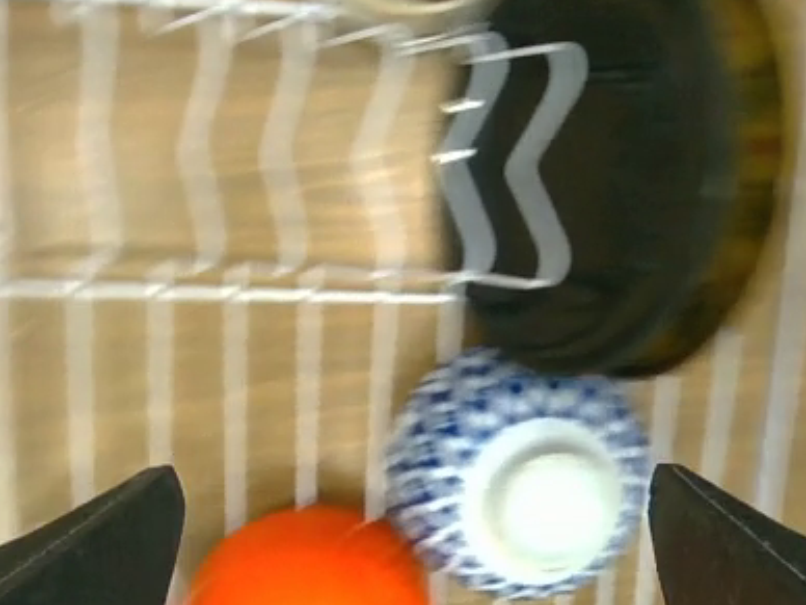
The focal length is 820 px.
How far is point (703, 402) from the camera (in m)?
0.40
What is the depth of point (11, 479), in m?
0.35
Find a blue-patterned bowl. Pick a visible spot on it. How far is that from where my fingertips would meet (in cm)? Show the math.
Where the fingertips would meet: pixel (412, 484), depth ≈ 14.9 cm
Blue-patterned bowl: pixel (516, 466), depth ≈ 31.0 cm
Ahead = object depth - fingertip depth = 31.0 - 14.9 = 16.1 cm
Right of the fingertips ≈ 3.3 cm
Down from the fingertips ≈ 1.5 cm
Straight-line distance = sqrt(ahead^2 + right^2 + down^2) = sqrt(16.1^2 + 3.3^2 + 1.5^2) = 16.5 cm
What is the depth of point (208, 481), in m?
0.37
